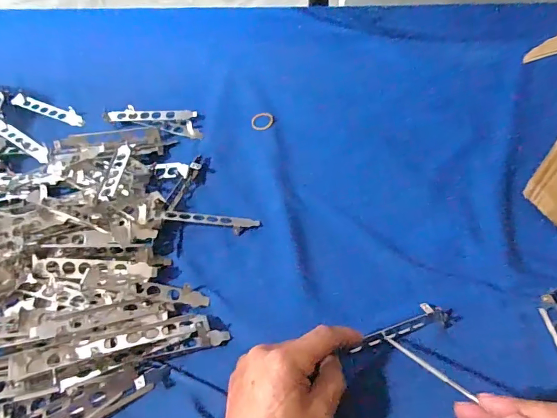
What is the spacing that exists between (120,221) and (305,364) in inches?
10.01

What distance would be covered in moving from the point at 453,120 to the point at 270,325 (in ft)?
1.208

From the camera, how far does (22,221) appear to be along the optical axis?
0.431 m

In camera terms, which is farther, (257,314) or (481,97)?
(481,97)

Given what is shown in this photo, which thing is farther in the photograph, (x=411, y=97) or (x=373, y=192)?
(x=411, y=97)

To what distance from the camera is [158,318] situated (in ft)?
1.284

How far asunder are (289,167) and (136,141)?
0.661 feet

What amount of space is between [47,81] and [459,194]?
0.615 meters

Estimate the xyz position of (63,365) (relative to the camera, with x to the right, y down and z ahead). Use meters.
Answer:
(-0.183, 0.133, 0.354)

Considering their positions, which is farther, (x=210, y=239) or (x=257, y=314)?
(x=210, y=239)

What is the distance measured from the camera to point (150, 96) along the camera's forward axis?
1.999 feet

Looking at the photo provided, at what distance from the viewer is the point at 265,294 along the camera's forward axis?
1.370ft

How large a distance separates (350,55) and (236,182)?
0.329 meters

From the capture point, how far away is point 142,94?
2.013 ft

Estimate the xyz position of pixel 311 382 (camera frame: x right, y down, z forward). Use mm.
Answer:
(25, 130, 312)

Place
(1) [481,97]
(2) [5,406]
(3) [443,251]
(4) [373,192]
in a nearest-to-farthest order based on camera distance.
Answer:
(2) [5,406] → (3) [443,251] → (4) [373,192] → (1) [481,97]

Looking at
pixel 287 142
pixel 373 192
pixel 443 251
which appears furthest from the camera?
pixel 287 142

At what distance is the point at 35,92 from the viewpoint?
0.618 meters

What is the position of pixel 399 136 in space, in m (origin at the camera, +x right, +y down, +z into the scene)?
(0.156, -0.093, 0.538)

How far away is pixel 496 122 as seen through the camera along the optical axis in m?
0.544

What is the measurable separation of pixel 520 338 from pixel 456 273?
78 mm

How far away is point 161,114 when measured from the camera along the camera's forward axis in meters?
0.570

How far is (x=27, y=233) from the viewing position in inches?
16.64
